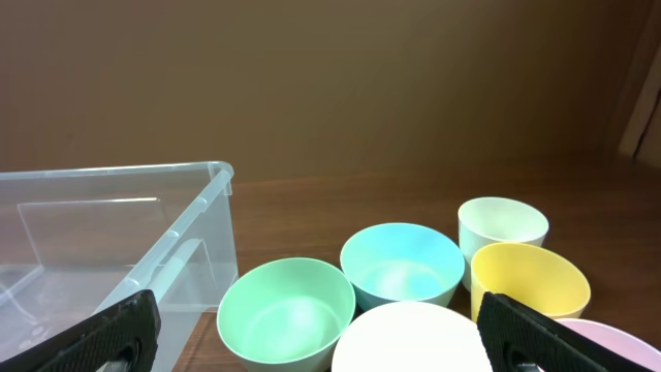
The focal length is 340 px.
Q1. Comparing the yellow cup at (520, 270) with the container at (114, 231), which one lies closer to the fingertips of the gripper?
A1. The yellow cup.

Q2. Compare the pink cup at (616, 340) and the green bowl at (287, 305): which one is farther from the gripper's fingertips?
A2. The green bowl.

